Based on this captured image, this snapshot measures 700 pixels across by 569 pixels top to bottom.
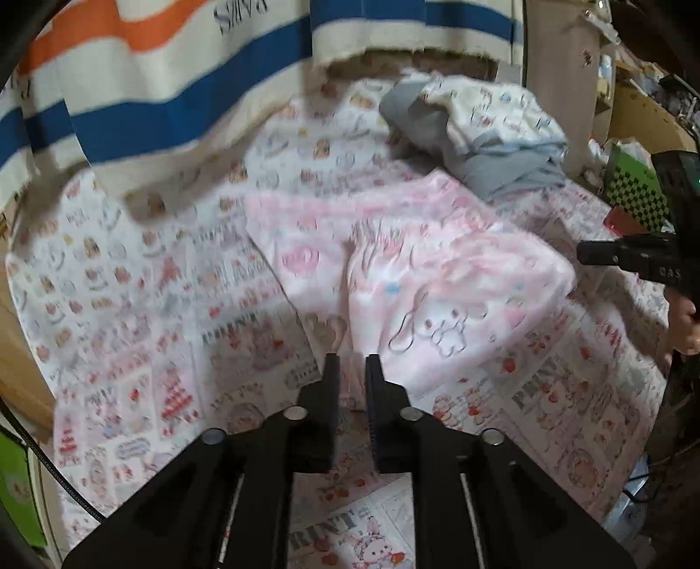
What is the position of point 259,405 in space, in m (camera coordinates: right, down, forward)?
(-0.057, 0.074, 0.156)

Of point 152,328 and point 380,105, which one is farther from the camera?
point 380,105

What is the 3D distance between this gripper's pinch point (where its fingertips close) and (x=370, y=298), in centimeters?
5.0

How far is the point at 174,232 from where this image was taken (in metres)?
0.327

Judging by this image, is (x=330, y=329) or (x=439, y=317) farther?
(x=330, y=329)

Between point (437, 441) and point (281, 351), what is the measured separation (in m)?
0.139

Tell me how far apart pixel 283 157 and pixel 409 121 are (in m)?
0.190

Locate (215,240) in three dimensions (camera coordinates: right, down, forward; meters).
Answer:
(-0.158, -0.060, 0.291)

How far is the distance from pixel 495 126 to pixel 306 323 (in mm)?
302

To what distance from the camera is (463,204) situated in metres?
0.279

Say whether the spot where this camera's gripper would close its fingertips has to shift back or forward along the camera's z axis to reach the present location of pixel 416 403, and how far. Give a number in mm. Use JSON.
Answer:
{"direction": "forward", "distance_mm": 19}

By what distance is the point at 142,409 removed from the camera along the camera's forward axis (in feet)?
0.512

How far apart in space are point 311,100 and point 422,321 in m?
0.326

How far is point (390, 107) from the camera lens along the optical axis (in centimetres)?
34.1

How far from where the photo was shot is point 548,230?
26.0 cm

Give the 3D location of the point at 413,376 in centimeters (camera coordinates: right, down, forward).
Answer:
(3.6, 4.8, 14.1)

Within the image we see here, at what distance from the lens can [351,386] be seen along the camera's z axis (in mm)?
148

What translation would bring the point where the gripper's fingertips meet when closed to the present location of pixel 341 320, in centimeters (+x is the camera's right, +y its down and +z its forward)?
(-0.4, -1.4, 5.1)

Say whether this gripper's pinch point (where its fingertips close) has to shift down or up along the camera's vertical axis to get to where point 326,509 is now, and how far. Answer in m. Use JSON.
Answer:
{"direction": "down", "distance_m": 0.084}

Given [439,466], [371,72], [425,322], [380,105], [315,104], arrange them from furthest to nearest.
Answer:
1. [371,72]
2. [380,105]
3. [315,104]
4. [425,322]
5. [439,466]

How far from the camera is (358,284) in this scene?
6.91 inches

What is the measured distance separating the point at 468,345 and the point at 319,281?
0.385ft

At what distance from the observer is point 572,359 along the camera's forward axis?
15.1 cm

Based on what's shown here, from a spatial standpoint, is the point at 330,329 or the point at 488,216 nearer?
the point at 330,329

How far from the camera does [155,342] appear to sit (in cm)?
20.1

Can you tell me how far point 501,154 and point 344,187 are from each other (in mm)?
221

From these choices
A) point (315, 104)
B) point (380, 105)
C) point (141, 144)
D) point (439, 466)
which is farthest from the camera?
point (380, 105)
